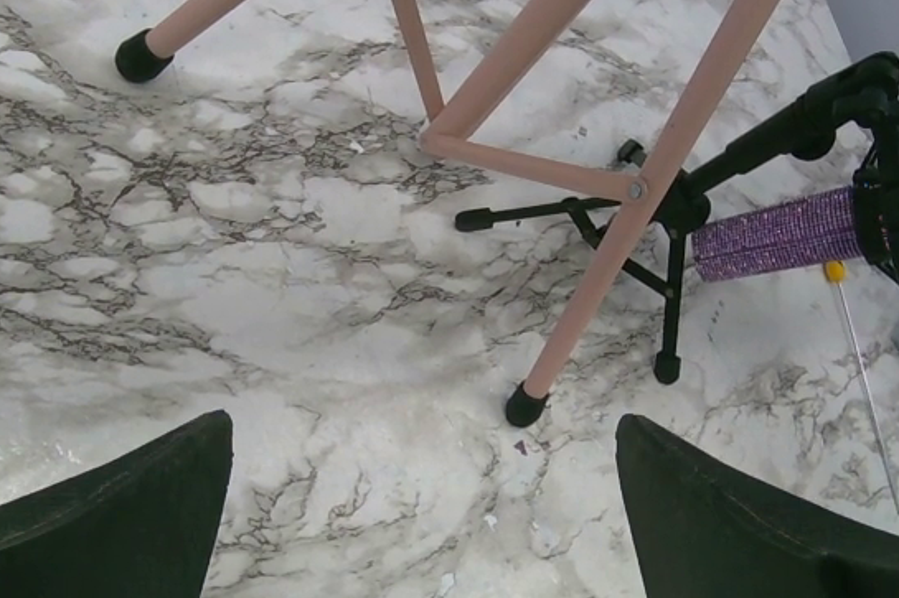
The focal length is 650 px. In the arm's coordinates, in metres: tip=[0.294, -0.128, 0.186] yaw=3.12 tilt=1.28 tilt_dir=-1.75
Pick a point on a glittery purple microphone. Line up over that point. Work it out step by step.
Glittery purple microphone: pixel (797, 233)
Spot straight below the gripper: (258, 511)
Offset right in the picture: about 0.238 m
Offset up in the picture: about 0.142 m
Picture right, in the arm's axes = (cos(yaw), sin(yaw)) = (cos(3.12), sin(3.12)) = (-1.000, 0.022)
Picture up, in the arm's axes = (-sin(yaw), cos(yaw)) = (-0.022, -1.000)
Move = offset right * picture right + offset up * picture up = 0.238 * (-1.000, 0.022) + 0.142 * (-0.022, -1.000) = (-0.241, -0.137) m
Goal = tip + move = (0.294, -0.128) + (-0.241, -0.137) = (0.053, -0.265) m
Distance to move = sqrt((-0.241)^2 + (-0.137)^2) = 0.277 m
Lined up before the move (within 0.02 m)? 0.277 >= 0.02, so no
